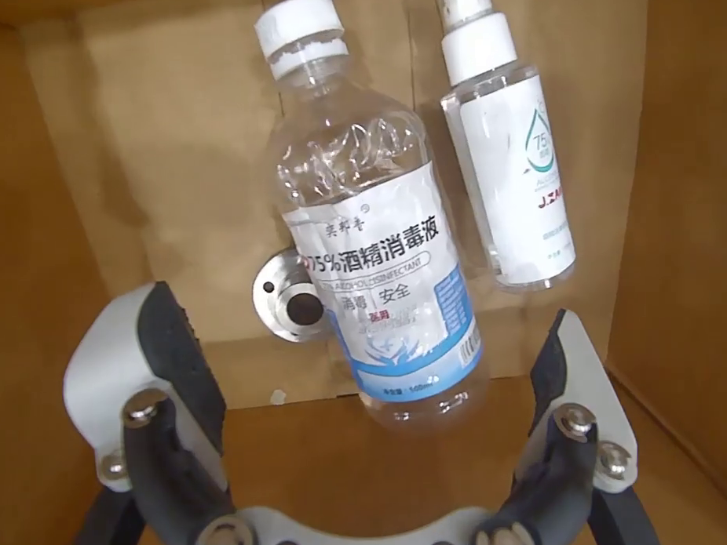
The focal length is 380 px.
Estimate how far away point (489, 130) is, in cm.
15.2
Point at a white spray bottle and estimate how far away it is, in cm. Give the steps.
Location: (508, 136)
Edges: (449, 129), (545, 102)
Apparent size = sqrt((545 - 449)^2 + (129 - 102)^2) = 100 px
Actual size ≈ 3.9 cm
Distance = focal length * actual size / apparent size = 380 * 3.9 / 100 = 14.8 cm
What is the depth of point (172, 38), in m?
0.16
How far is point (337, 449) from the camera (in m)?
0.21
